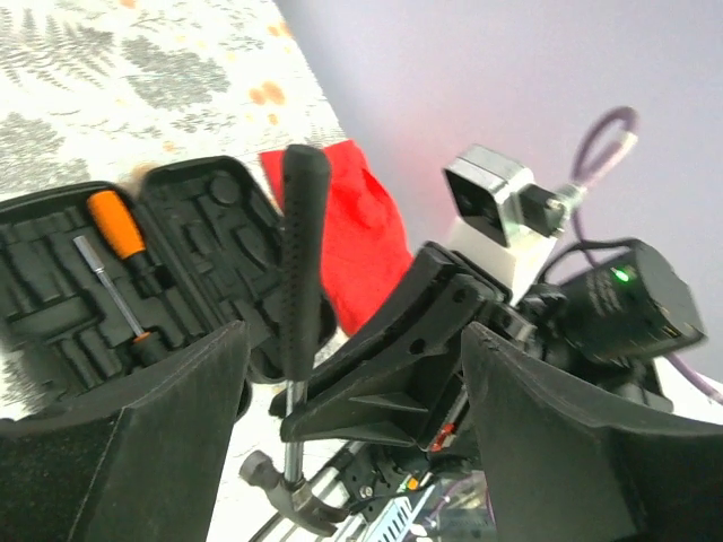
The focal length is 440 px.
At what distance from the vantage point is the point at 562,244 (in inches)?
26.89

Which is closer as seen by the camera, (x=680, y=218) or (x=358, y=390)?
(x=358, y=390)

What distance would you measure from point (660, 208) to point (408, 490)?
0.516 metres

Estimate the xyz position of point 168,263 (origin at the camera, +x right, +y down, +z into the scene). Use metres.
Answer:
(-0.187, -0.013, 0.419)

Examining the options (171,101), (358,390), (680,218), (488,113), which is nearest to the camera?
(358,390)

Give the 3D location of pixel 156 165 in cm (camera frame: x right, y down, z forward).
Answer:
(-22.9, -12.3, 48.0)

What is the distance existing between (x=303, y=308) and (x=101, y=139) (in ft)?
1.279

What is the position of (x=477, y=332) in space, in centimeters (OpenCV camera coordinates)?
(3.5, 1.7, 13.5)

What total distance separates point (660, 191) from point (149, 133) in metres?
0.660

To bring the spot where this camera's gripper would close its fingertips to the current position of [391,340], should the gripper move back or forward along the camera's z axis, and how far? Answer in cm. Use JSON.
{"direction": "forward", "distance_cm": 8.2}

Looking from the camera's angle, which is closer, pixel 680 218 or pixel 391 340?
pixel 391 340

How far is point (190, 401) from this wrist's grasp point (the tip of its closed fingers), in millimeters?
62

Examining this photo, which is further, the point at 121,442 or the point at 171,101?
the point at 171,101

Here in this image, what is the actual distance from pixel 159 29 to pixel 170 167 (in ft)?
0.777

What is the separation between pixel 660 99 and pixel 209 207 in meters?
0.581

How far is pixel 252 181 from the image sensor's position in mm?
526

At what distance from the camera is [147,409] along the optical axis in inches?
3.16

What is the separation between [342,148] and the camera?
2.102ft

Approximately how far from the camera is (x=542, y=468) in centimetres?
8.4

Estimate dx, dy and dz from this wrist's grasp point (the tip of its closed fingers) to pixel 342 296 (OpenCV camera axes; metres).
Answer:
(-0.024, 0.007, 0.427)

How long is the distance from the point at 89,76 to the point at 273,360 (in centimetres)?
36.3

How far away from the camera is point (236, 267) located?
0.492 meters

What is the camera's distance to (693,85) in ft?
1.775

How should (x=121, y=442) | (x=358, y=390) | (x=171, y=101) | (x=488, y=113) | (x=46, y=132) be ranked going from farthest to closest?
1. (x=488, y=113)
2. (x=171, y=101)
3. (x=46, y=132)
4. (x=358, y=390)
5. (x=121, y=442)

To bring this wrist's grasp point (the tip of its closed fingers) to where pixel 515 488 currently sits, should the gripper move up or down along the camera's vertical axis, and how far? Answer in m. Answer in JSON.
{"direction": "down", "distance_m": 0.030}

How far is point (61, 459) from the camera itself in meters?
0.057

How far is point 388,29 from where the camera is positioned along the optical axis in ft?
2.339
